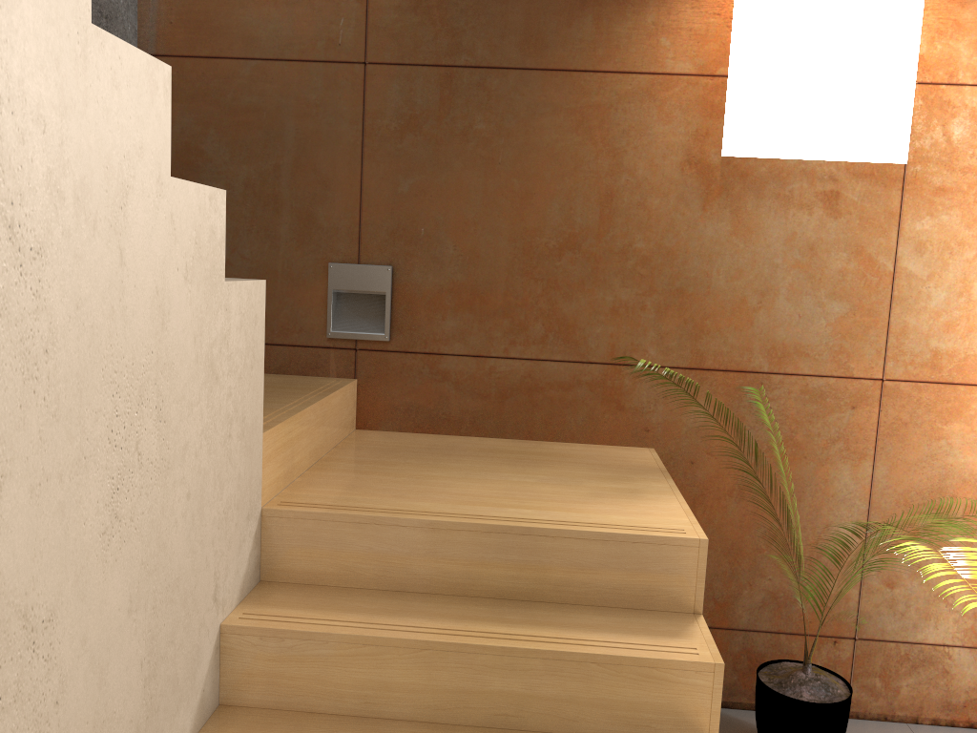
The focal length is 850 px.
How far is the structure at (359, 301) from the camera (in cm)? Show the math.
Endpoints: (359, 264), (359, 339)
Physical size ≈ 26.5 cm
Size in pixels = 339 - 264 = 75 px
Distance = focal length * physical size / size in pixels = 850 * 26.5 / 75 = 300.3 cm
